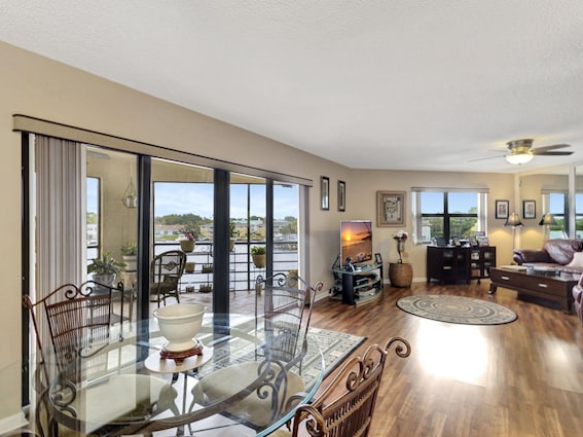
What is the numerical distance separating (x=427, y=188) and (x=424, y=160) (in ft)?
4.40

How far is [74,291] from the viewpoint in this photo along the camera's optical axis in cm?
238

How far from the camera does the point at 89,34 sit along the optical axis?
1.90 meters

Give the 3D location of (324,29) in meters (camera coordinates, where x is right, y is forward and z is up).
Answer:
(0.19, 1.80, 1.07)

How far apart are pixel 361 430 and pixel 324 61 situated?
2089 millimetres

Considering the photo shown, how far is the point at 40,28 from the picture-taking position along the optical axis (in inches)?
73.0

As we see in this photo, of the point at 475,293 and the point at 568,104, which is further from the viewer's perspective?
the point at 475,293

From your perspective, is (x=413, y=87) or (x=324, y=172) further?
(x=324, y=172)

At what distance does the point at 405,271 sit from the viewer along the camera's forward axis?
6.24 metres

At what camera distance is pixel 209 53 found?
2.08 metres

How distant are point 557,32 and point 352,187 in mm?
4831

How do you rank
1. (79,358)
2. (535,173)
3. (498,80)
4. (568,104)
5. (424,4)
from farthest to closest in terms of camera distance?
(535,173)
(568,104)
(498,80)
(79,358)
(424,4)

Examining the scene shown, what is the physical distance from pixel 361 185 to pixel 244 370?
542 centimetres

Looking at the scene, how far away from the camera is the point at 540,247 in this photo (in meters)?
6.82

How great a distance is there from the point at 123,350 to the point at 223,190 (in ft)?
6.69

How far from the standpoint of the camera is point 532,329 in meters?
3.82

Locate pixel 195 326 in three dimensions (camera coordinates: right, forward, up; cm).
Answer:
(-51, 169, -57)

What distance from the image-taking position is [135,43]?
1978mm

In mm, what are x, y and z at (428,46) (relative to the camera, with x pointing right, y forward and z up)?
(854, 1960, 1071)

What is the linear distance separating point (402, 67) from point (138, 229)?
2.55m

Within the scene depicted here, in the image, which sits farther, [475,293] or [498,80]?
[475,293]

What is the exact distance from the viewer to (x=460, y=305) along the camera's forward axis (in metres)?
4.88

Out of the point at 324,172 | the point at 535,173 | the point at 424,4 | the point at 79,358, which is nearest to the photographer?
the point at 424,4
